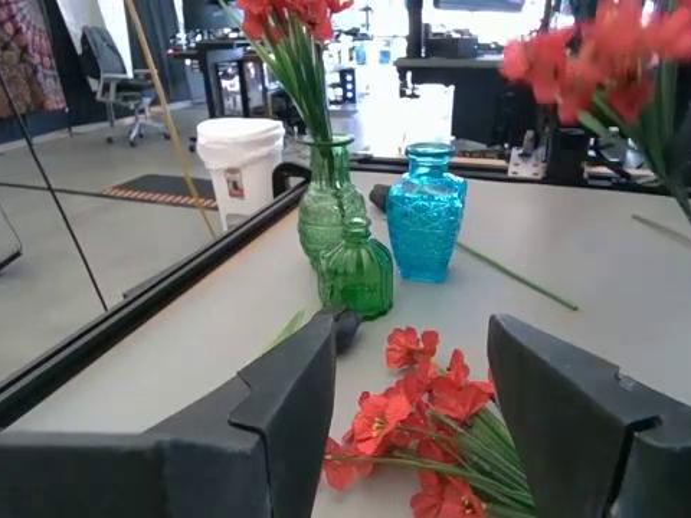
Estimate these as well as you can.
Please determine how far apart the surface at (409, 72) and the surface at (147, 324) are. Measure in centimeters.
123.0 centimeters
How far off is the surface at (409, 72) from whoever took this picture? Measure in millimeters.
1408 millimeters
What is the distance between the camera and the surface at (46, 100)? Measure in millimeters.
4433 millimeters
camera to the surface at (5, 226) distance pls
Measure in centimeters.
303.4 centimeters
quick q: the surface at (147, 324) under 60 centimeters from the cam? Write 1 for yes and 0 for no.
1
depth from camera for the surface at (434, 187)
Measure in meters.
0.419 meters
